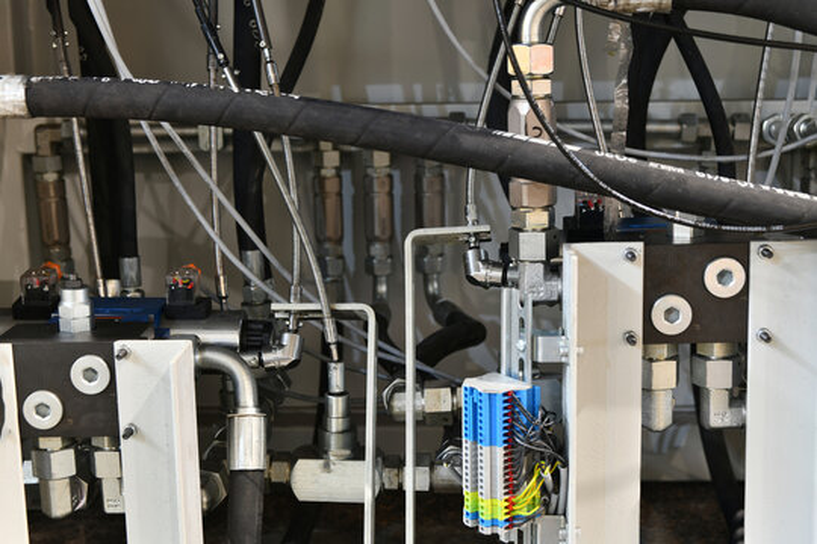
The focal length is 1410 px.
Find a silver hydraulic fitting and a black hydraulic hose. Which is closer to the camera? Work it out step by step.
Silver hydraulic fitting: pixel (74, 306), depth ≈ 109.7 cm
Black hydraulic hose: pixel (707, 94), depth ≈ 130.6 cm
Compare the depths: 109.7 < 130.6
Closer: silver hydraulic fitting
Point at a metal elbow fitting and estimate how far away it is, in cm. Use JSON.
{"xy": [244, 413], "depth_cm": 113.1}
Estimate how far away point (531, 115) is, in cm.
109.2
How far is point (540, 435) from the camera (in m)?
1.10
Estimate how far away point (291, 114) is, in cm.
104.6
